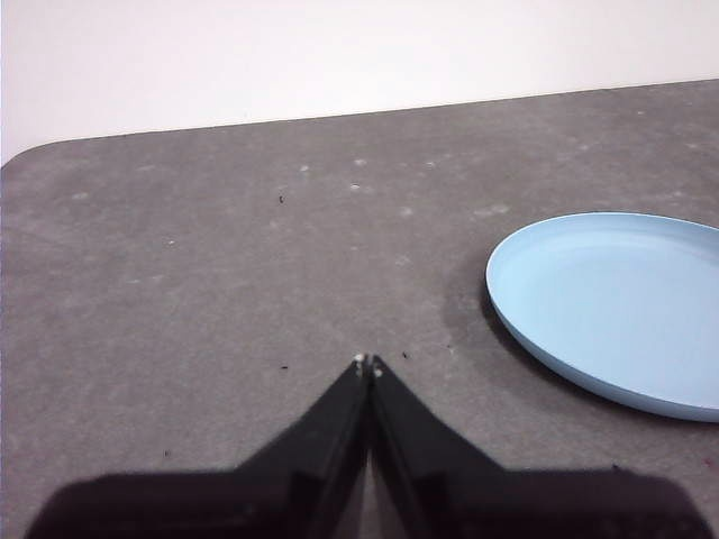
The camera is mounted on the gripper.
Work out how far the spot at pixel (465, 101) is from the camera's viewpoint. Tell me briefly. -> Looks like 79.1 centimeters.
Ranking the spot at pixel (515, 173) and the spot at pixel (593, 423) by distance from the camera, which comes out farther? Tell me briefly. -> The spot at pixel (515, 173) sits farther back.
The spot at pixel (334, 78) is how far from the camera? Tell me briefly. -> Roughly 74.1 centimeters from the viewpoint.
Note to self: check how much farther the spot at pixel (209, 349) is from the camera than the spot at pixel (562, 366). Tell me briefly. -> 5.5 centimeters more distance.
